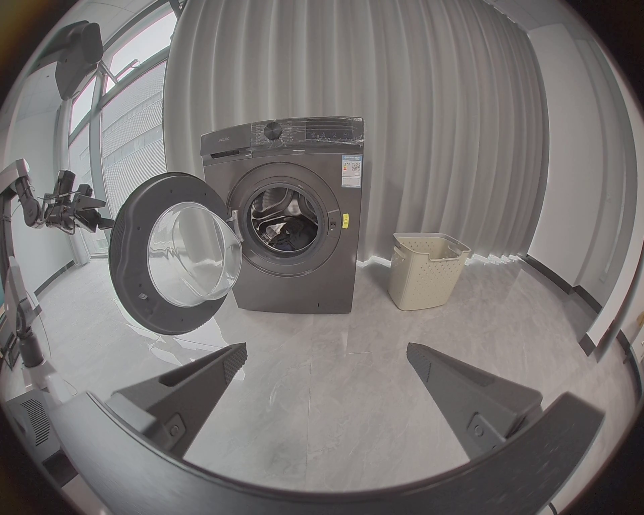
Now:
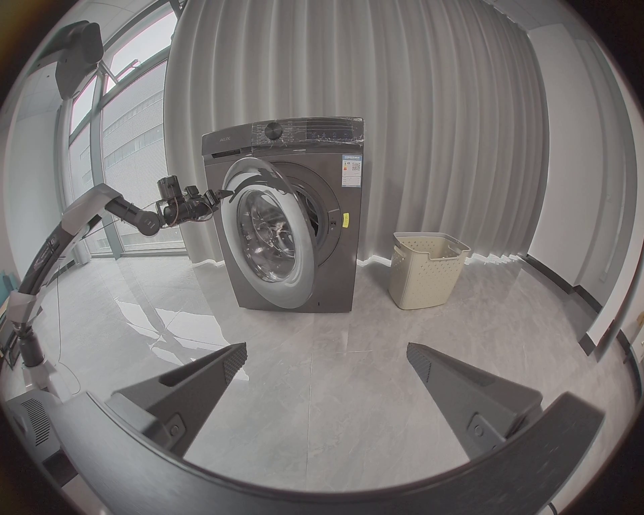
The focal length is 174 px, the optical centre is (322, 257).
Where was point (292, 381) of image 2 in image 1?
[292, 382]
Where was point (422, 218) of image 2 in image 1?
[422, 219]
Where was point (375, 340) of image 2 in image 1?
[374, 341]
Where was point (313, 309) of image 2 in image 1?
[313, 310]
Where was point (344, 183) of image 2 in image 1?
[344, 184]
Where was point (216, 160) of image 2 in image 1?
[215, 160]
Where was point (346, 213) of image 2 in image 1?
[346, 214]
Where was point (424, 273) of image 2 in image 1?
[424, 274]
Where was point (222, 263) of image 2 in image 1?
[222, 262]
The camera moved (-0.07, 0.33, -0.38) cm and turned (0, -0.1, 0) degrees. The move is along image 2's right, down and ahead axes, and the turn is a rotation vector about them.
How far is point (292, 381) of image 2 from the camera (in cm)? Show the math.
In image 1: (292, 382)
Lens distortion: too large to triangulate
Depth by eye ≈ 54.6 cm
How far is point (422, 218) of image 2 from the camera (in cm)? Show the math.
In image 1: (422, 219)
Lens distortion: too large to triangulate
Depth by eye ≈ 114.1 cm
